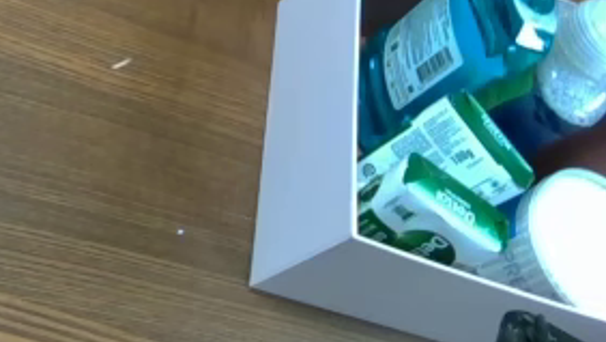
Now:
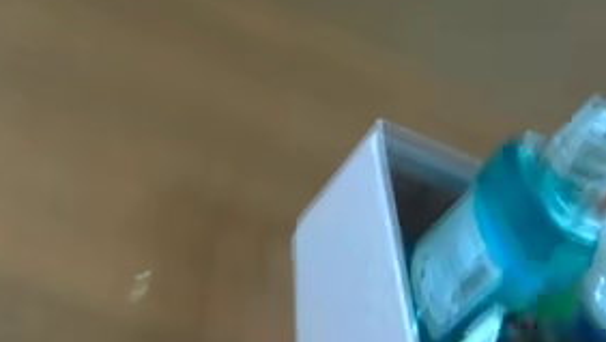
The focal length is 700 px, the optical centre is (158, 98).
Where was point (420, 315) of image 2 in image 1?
[380, 91]
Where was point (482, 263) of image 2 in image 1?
[447, 47]
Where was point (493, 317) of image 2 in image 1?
[449, 94]
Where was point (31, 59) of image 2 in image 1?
out of view
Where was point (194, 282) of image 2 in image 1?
[175, 53]
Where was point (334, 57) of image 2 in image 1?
out of view
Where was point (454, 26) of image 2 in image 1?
out of view
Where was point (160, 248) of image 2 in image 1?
[143, 20]
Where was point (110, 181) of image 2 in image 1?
out of view
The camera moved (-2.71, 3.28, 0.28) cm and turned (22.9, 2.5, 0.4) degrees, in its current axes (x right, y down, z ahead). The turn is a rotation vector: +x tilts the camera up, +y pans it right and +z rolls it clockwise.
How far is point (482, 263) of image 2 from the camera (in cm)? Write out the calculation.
Same point in image 1: (447, 47)
Lens distortion: small
Corrected for the turn = (447, 47) rotated by (-22.9, -2.5, -0.4) degrees = (426, 332)
Shift in y = 332 - 263 = 69 px
Pixels from centre = 332 - 98 = 234 px
Depth = (focal length · move down - pixels from centre · move ahead) / shift = (700 · 3.28 - 234 · 0.28) / 69 = (2296 - 65.52) / 69 = 2230.48 / 69 = 32.3 cm
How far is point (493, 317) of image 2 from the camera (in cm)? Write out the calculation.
Same point in image 1: (449, 94)
Lens distortion: small
Corrected for the turn = (449, 94) rotated by (-22.9, -2.5, -0.4) degrees = (436, 384)
Shift in y = 384 - 317 = 67 px
Pixels from centre = 384 - 98 = 286 px
Depth = (focal length · move down - pixels from centre · move ahead) / shift = (700 · 3.28 - 286 · 0.28) / 67 = (2296 - 80.08) / 67 = 2215.92 / 67 = 33.1 cm
